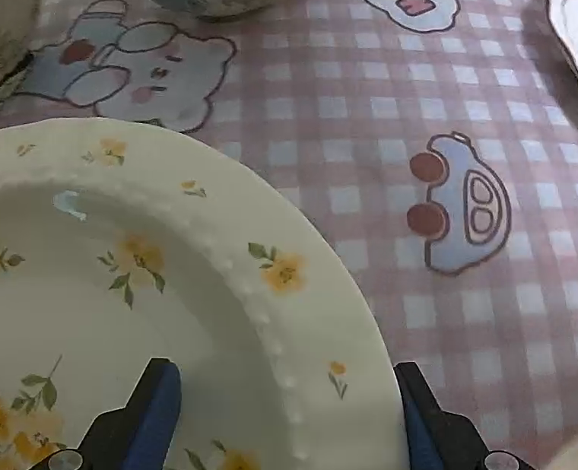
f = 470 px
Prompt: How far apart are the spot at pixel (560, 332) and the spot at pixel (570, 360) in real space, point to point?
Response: 0.5 in

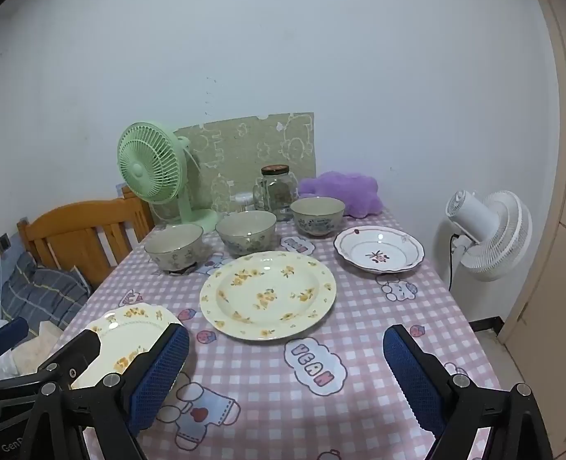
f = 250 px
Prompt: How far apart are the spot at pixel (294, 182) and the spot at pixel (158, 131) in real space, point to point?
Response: 15.9 in

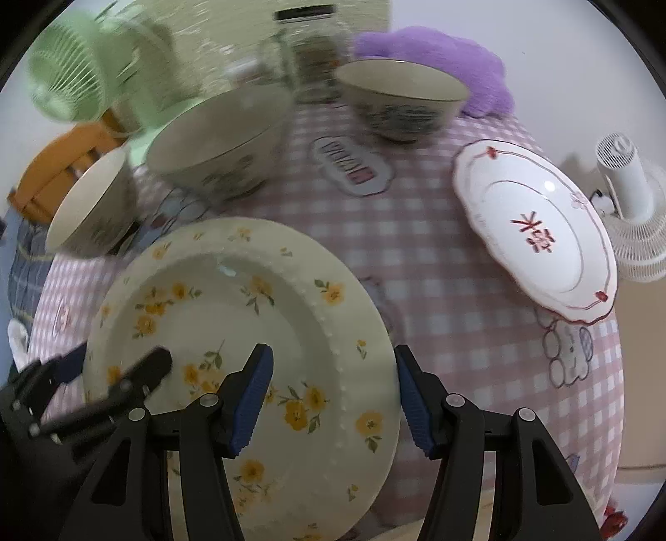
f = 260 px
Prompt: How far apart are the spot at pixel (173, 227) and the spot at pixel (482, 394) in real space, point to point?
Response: 10.7 in

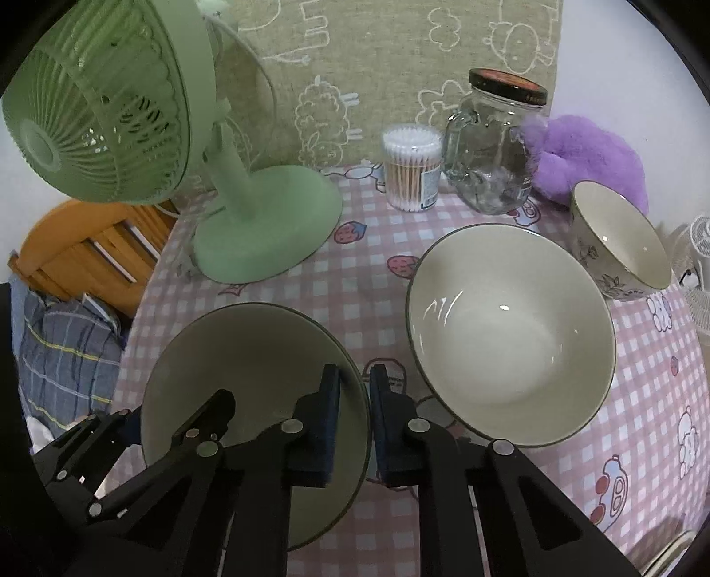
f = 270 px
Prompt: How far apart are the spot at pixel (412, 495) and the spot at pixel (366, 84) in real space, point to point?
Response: 14.5 in

